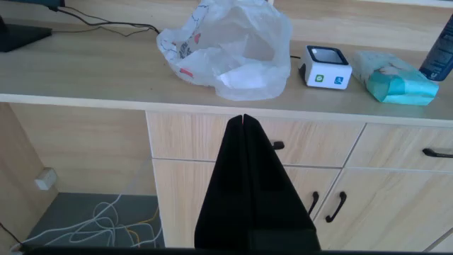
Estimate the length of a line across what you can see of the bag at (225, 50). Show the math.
True span ≈ 24.8 cm
Opposite edges: (160, 50), (289, 50)
Apparent span = 289 - 160 = 129 px
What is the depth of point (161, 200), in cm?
62.1
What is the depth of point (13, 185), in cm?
101.9
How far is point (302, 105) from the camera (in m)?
0.472
